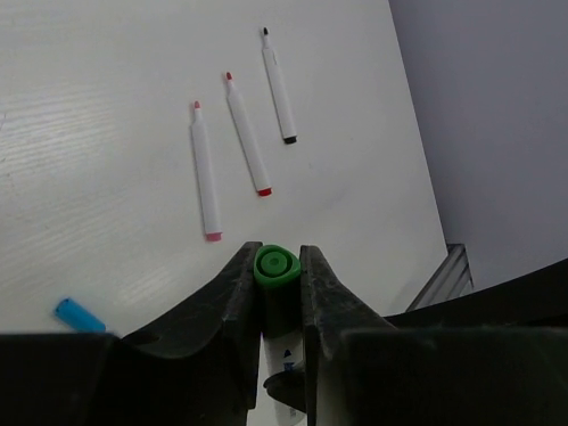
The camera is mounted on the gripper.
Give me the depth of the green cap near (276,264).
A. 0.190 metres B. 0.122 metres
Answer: B.
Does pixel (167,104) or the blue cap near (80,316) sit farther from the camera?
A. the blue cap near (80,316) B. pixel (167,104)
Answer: B.
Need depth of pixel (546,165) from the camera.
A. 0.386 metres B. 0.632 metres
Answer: B.
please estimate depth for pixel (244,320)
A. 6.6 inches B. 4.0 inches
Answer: B.
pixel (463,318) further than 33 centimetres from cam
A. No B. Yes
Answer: A.
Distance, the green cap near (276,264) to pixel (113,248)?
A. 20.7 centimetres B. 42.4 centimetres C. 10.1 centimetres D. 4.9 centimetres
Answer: A.
